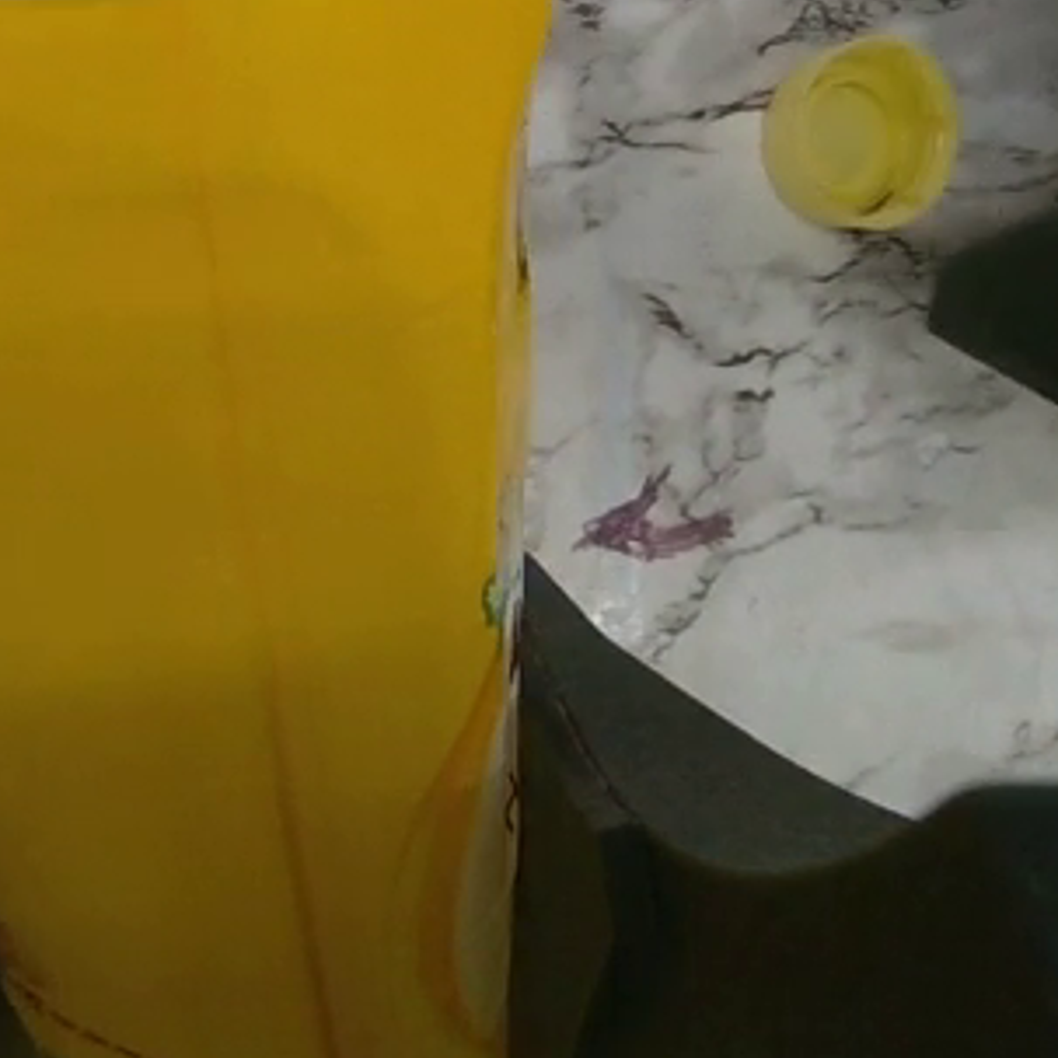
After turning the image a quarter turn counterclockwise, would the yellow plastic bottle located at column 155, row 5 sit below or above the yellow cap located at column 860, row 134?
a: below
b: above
a
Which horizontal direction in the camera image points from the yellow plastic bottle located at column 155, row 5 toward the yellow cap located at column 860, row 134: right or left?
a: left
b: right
b
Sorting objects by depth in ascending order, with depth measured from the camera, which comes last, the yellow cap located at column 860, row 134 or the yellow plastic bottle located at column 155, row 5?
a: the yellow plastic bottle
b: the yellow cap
b
